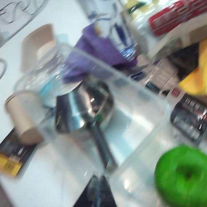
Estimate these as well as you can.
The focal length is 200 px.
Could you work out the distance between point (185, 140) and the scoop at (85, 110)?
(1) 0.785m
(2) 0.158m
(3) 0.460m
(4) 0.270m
2
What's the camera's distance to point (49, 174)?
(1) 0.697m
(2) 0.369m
2
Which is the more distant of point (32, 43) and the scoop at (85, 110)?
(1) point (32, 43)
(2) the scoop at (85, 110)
1
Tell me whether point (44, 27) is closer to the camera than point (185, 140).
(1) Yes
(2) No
2
